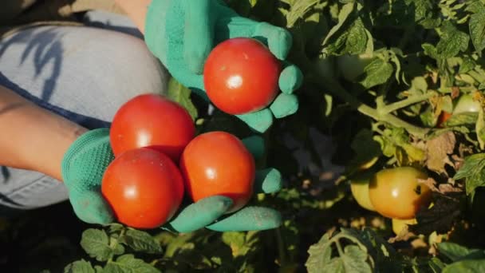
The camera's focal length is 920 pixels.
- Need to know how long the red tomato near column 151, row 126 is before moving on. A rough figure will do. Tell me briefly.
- around 72 mm
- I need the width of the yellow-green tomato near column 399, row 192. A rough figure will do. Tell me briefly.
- That'd be about 59 mm.
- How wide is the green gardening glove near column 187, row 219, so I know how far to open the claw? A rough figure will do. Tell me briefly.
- The green gardening glove near column 187, row 219: about 101 mm.
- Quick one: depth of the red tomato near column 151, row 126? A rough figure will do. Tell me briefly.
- I'd estimate 792 mm.
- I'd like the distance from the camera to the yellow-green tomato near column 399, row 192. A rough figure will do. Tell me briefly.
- Roughly 876 mm from the viewpoint.
